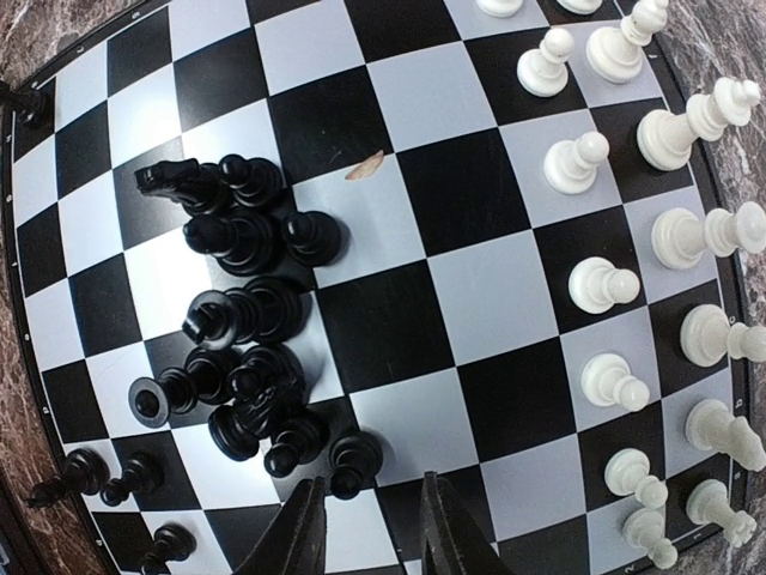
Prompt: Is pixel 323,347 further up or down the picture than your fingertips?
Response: Pixel 323,347 is further up in the picture.

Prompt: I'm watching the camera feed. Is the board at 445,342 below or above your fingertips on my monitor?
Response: The board at 445,342 appears above the fingertips in the image.

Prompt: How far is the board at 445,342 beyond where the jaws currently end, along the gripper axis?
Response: Still 3.3 centimeters.

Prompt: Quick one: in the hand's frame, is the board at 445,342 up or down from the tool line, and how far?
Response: You'd move 2.5 centimeters up.

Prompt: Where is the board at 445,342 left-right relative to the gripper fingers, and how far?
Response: Approximately 2.0 centimeters to the right.

